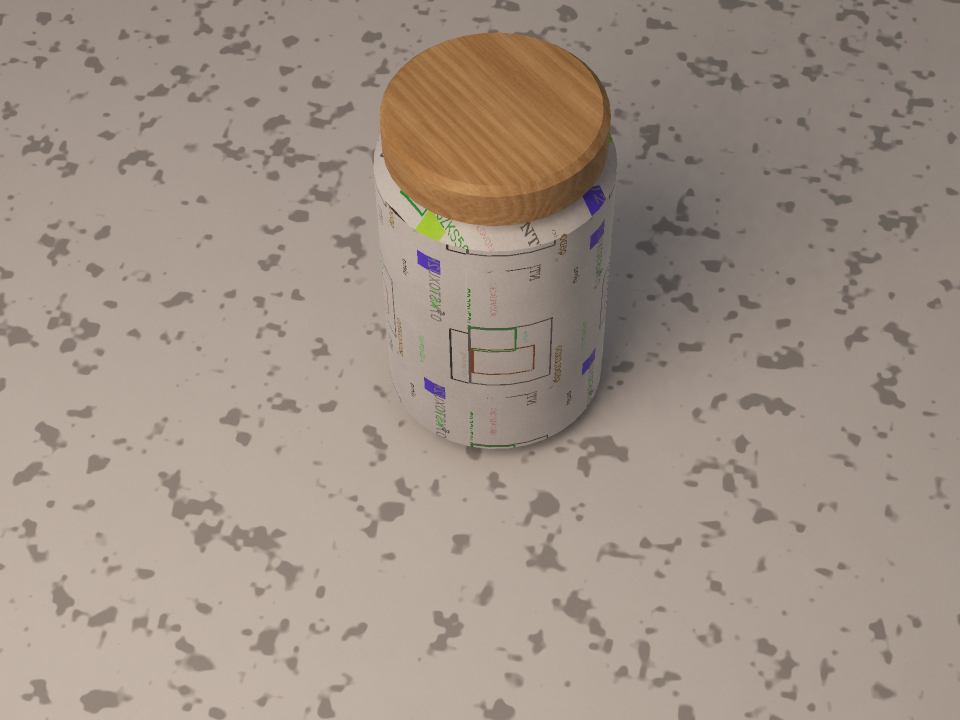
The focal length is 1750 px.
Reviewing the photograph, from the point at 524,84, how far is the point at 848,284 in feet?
0.53

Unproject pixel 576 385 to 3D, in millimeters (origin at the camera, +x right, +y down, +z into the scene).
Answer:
(29, 8, 521)

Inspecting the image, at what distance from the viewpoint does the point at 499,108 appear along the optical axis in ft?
1.51

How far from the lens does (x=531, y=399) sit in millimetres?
512

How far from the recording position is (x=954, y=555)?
1.683 ft

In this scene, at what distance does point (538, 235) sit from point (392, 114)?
50mm

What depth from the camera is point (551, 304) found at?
1.577ft

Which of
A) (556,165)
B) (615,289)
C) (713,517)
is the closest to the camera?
(556,165)

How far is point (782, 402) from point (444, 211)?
0.15 metres

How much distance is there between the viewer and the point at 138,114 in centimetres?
62.6

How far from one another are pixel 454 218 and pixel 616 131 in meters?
0.18

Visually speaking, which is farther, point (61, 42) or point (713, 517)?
point (61, 42)

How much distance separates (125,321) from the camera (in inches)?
22.39

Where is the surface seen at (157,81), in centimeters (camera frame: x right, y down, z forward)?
(-11.7, -10.1, 63.6)

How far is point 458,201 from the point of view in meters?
0.45

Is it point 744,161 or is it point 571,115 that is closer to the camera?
point 571,115

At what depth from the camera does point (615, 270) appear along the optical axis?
0.58 m
